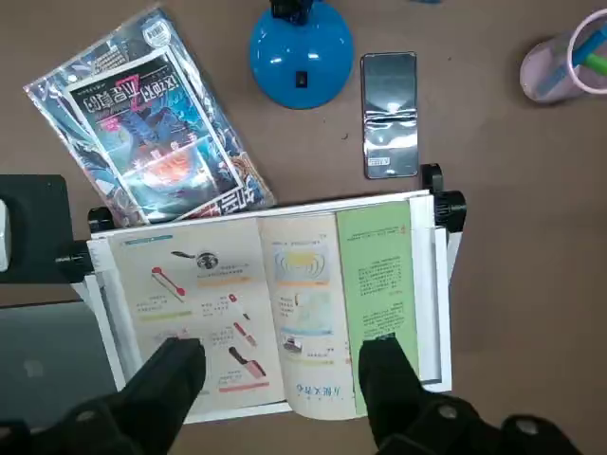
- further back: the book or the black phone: The black phone.
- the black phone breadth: 77 millimeters.
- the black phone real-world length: 168 millimeters.
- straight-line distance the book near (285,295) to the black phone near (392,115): 289 millimeters.
